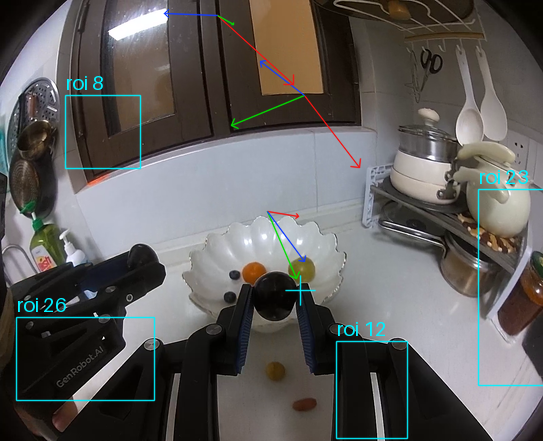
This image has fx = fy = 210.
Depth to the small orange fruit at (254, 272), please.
In this image, the depth of the small orange fruit at (254, 272) is roughly 37.1 centimetres.
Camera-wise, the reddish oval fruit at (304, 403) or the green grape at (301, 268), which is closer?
Of the two, the reddish oval fruit at (304, 403) and the green grape at (301, 268), the one nearest the camera is the reddish oval fruit.
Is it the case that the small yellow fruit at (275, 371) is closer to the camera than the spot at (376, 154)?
Yes
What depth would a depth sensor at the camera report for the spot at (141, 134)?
Along the camera's viewing axis, the spot at (141, 134) is 37.6 centimetres out.
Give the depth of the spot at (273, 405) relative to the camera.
The camera sees the spot at (273, 405) at a depth of 20.0 centimetres.
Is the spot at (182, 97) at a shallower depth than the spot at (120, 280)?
No
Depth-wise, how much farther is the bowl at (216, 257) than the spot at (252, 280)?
Relative to the camera, the bowl at (216, 257) is deeper than the spot at (252, 280) by 5.6 centimetres.
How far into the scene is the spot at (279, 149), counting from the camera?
Relative to the camera, the spot at (279, 149) sits at a depth of 42.3 centimetres.
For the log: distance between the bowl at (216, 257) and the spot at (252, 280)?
Between the bowl at (216, 257) and the spot at (252, 280), the distance is 10.4 centimetres.
